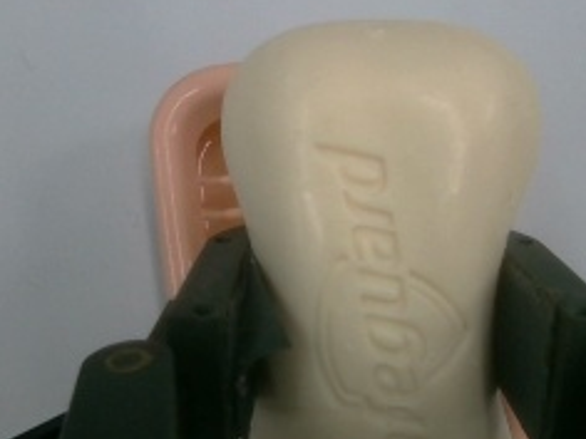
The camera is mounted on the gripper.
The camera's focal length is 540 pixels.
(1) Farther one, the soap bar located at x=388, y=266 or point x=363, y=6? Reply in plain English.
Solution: Between the soap bar located at x=388, y=266 and point x=363, y=6, the greater distance from the camera belongs to point x=363, y=6.
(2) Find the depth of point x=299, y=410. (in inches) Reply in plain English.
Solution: From where the picture was taken, point x=299, y=410 is about 3.3 inches away.
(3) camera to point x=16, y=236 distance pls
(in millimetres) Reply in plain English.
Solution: From the viewpoint of this photo, point x=16, y=236 is 161 millimetres away.
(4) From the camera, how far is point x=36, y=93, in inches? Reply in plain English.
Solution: The camera is separated from point x=36, y=93 by 6.6 inches.
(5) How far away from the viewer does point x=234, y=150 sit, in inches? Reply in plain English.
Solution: Point x=234, y=150 has a depth from the camera of 3.5 inches.
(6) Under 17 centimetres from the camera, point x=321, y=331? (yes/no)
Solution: Yes.
